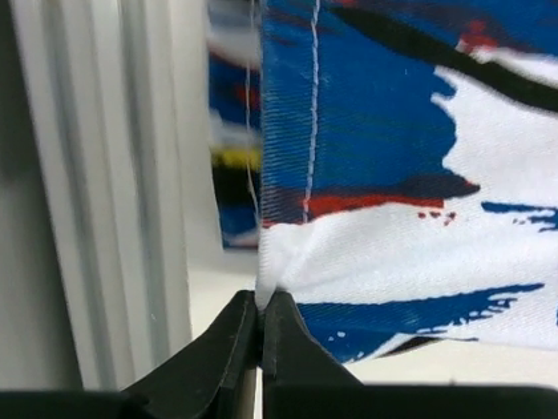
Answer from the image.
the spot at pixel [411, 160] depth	17.5 centimetres
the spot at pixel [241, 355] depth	10.0 centimetres
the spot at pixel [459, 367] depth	24.0 centimetres
